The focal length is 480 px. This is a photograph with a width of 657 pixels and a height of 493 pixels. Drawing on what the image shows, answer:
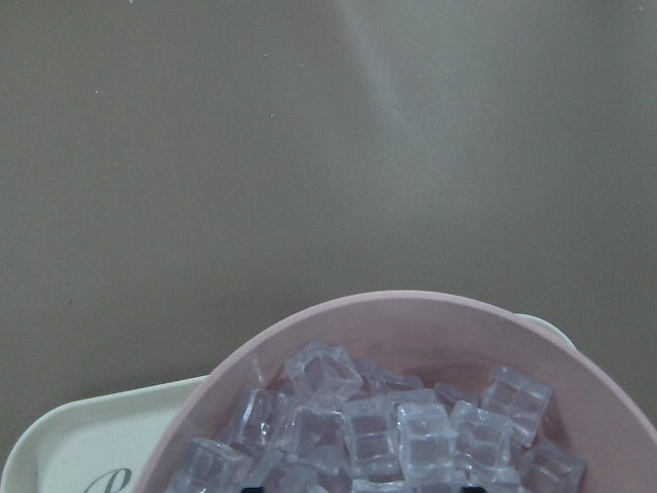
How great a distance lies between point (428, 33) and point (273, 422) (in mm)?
336

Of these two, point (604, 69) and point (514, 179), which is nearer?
point (514, 179)

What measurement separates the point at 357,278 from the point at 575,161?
7.47 inches

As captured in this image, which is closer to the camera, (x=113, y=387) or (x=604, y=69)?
(x=113, y=387)

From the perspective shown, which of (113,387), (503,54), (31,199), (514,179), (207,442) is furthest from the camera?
(503,54)

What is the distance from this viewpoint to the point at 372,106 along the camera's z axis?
352mm

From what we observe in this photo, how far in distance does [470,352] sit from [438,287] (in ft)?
0.291

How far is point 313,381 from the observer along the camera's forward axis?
7.22 inches

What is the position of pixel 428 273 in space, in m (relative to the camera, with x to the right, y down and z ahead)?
(0.063, 0.015, 0.301)

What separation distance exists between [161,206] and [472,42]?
0.912 ft

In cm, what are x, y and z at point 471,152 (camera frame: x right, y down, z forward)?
(10.2, -7.0, 34.3)

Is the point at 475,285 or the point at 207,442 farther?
the point at 475,285

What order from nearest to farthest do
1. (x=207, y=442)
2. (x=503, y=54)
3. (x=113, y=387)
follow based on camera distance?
(x=207, y=442) → (x=113, y=387) → (x=503, y=54)

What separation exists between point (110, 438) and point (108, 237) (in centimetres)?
11.6

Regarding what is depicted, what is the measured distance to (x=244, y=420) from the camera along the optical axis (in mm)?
175

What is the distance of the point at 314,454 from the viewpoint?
6.75 inches

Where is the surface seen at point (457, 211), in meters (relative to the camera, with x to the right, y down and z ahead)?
(0.086, -0.026, 0.322)

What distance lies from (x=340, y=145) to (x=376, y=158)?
2.7 centimetres

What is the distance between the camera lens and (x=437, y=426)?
0.607 feet

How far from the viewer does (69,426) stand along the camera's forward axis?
0.242 metres

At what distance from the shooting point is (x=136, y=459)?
0.794 feet

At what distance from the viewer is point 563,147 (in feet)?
1.157

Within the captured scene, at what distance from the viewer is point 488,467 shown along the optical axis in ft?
0.633
